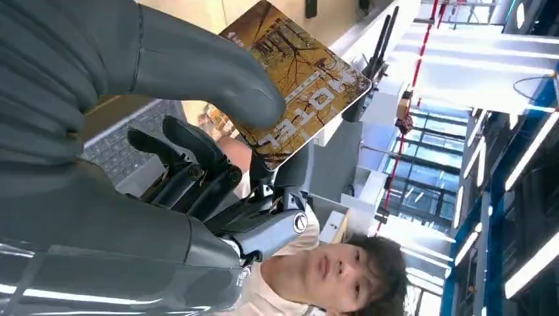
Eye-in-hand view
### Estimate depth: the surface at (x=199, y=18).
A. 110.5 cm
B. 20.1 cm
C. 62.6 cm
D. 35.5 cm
C. 62.6 cm

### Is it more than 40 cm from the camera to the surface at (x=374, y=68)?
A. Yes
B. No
A. Yes

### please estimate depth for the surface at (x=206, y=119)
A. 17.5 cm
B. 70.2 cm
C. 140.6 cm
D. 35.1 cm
B. 70.2 cm

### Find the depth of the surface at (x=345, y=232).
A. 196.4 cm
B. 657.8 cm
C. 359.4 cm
C. 359.4 cm

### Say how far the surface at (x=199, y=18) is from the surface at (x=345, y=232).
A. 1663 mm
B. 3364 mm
B. 3364 mm

